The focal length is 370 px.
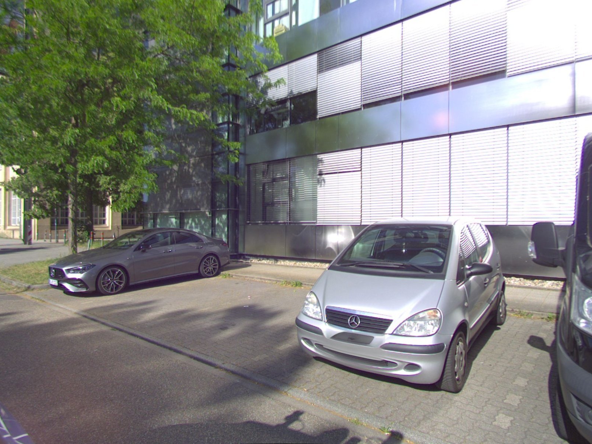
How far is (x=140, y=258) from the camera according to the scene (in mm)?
8533

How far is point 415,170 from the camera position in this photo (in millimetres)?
9905

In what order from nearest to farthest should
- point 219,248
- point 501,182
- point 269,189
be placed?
point 501,182 → point 219,248 → point 269,189

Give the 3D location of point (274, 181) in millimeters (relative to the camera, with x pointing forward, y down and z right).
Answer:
(13199, -1396, -779)

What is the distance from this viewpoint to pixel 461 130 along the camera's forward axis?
9.29 meters

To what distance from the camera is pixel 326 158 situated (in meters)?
11.7

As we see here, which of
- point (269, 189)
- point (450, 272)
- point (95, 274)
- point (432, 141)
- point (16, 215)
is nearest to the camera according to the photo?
point (450, 272)

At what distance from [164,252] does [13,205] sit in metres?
33.4

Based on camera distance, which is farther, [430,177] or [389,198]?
[389,198]

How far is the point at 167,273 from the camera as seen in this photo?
919cm

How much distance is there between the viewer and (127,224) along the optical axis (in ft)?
118

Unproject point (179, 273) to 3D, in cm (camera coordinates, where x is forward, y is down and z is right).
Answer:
(945, 131, -302)

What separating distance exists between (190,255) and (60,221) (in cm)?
2793

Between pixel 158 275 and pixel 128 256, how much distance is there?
2.99ft

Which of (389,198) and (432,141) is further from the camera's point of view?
(389,198)

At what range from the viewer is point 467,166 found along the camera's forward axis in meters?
9.14

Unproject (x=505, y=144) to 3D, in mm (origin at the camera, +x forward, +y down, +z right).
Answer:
(8709, -1733, 4826)

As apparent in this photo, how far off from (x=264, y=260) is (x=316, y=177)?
350cm

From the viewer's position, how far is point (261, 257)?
13654mm

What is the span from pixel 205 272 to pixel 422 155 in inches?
259

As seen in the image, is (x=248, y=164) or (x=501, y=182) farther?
(x=248, y=164)

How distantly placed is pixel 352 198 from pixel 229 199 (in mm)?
5164

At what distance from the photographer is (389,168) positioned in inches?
410
